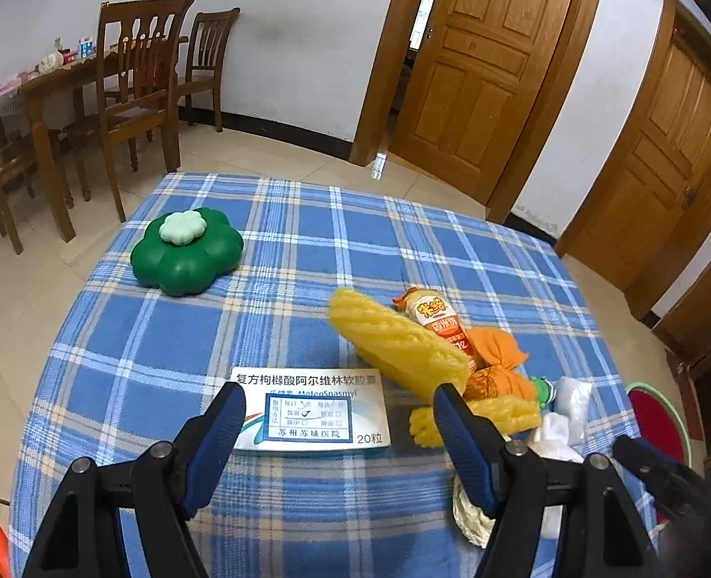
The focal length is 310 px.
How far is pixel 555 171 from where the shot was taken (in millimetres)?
1301

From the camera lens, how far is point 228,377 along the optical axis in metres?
0.175

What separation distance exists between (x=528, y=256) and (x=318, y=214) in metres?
0.280

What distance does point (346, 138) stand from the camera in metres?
1.674

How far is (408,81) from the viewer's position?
5.447ft

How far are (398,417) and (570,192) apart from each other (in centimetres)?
173.2

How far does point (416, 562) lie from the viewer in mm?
119

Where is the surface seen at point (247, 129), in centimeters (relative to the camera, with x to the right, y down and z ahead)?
(-71.3, -109.1, 180.5)

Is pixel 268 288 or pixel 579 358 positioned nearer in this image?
pixel 268 288

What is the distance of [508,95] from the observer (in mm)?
1338

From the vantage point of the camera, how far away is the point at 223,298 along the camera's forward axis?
0.215m

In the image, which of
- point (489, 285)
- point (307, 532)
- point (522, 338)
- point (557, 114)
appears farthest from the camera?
point (557, 114)

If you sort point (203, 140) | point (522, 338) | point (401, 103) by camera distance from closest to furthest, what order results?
point (522, 338) → point (203, 140) → point (401, 103)

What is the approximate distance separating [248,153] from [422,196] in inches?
40.42

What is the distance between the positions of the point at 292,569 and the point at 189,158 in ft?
6.110

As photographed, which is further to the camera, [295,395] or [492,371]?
[492,371]

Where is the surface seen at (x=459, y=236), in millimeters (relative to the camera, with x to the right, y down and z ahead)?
(124, -63, 350)

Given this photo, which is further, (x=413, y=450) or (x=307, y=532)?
(x=413, y=450)

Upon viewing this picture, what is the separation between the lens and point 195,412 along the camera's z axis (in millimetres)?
154

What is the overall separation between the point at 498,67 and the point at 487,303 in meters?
1.762

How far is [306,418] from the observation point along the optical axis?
151mm

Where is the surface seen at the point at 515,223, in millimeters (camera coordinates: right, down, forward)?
(922, -385, 1582)

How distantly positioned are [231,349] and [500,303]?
24.6 centimetres
